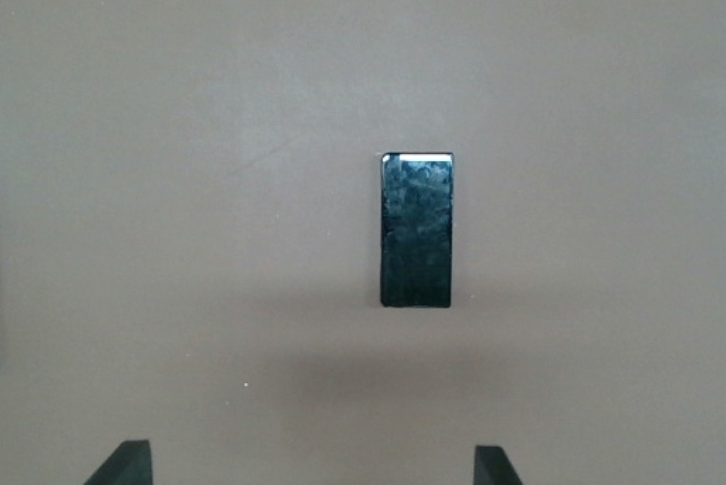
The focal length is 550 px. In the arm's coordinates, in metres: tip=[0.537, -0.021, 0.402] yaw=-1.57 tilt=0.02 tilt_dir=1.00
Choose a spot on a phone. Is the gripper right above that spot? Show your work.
Phone: pixel (417, 229)
Going straight down, the gripper lands at: (347, 275)
Offset right in the picture ≈ 0.071 m
Offset up in the picture ≈ 0.046 m
Picture right, in the arm's axes = (cos(yaw), sin(yaw)) = (cos(-1.57), sin(-1.57)) = (0.001, -1.000)
Picture up, in the arm's axes = (-sin(yaw), cos(yaw)) = (1.000, 0.001)
Move = offset right × picture right + offset up × picture up = 0.071 × (0.001, -1.000) + 0.046 × (1.000, 0.001) = (0.046, -0.071) m
Goal = tip + move = (0.537, -0.021) + (0.046, -0.071) = (0.583, -0.092) m
Distance to move = √(0.046² + (-0.071)²) = 0.085 m
Lined up (within 0.02 m)? 0.085 ≥ 0.02, so no
